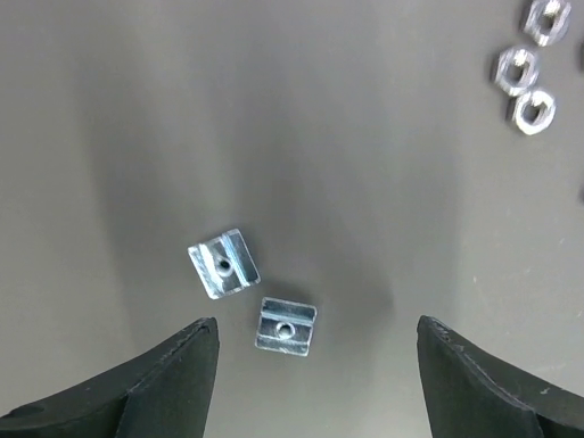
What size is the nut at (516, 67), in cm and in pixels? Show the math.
True size ≈ 1.5 cm
Edge pixels: (516, 47), (516, 94)
Apparent size = 94 − 47 = 47 px
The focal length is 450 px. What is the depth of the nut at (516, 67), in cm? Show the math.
Distance = focal length × true size ÷ apparent size = 450 × 1.5 ÷ 47 = 14.4 cm
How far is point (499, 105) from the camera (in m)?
0.149
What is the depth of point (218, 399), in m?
0.173
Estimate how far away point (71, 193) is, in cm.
15.2
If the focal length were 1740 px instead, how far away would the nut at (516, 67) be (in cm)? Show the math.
Distance = focal length × true size ÷ apparent size = 1740 × 1.5 ÷ 47 = 55.5 cm
